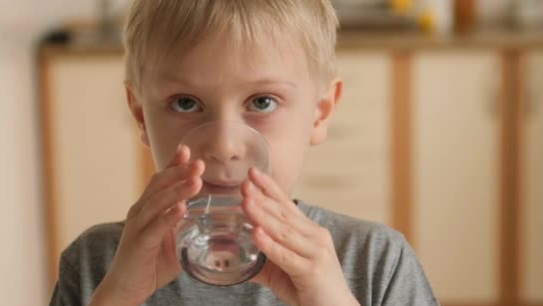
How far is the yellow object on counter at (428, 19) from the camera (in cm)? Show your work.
Opposite edges: (426, 10), (426, 32)
Physical size ≈ 7.9 cm
Apparent size = 32 - 10 = 22 px
Focal length ≈ 970 px
Depth = focal length * physical size / apparent size = 970 * 7.9 / 22 = 348.3 cm
